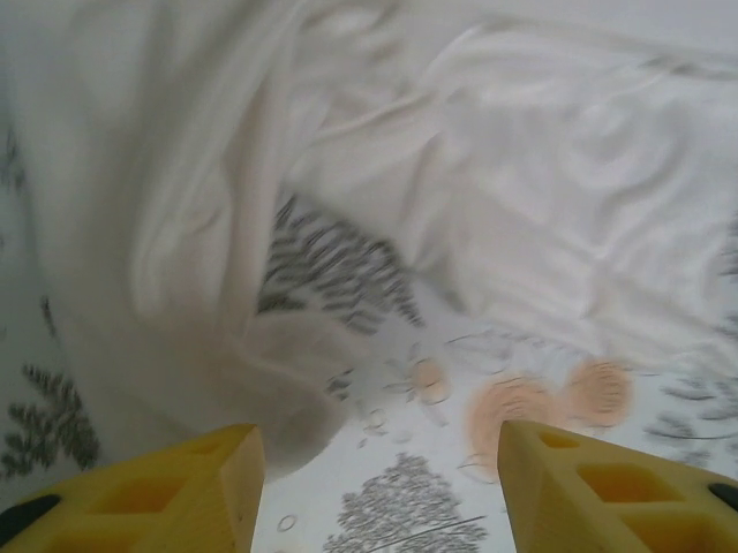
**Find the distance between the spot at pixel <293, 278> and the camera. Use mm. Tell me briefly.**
I'd say 159 mm.

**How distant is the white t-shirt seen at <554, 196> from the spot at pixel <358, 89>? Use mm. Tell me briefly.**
Around 91 mm.

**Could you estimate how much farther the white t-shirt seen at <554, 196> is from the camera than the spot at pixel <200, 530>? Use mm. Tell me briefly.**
Estimated 122 mm.

